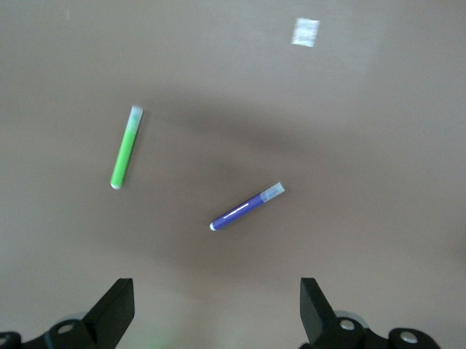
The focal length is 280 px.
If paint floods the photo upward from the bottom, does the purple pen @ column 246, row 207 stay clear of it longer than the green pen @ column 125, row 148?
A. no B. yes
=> A
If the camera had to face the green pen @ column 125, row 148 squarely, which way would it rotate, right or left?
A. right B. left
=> B
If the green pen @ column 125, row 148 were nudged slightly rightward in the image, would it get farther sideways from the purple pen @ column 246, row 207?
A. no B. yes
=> A
